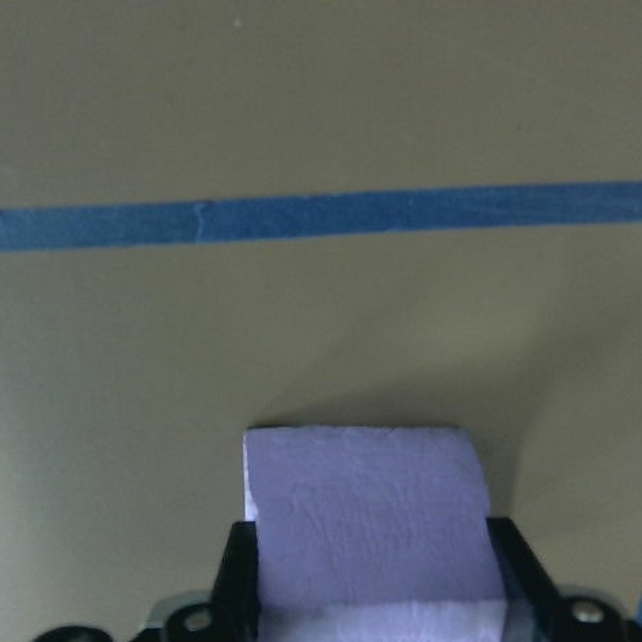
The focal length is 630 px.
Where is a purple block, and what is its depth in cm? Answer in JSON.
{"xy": [369, 515], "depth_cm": 15.0}
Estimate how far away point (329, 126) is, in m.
0.13
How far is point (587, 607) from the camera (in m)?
0.11
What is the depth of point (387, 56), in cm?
12.8
